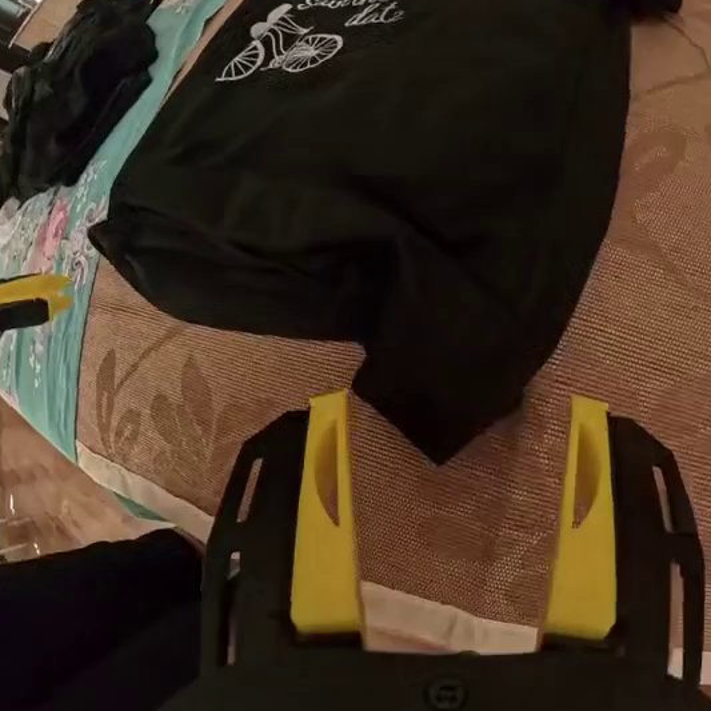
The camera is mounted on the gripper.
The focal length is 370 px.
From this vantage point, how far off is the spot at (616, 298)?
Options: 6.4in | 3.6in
6.4in
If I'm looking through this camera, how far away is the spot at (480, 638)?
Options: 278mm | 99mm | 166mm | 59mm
166mm
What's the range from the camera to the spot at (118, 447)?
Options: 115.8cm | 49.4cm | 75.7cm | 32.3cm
32.3cm
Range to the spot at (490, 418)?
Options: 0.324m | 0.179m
0.179m
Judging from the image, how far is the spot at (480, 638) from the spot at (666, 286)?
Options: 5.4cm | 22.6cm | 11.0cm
22.6cm
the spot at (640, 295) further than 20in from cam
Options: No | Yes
No
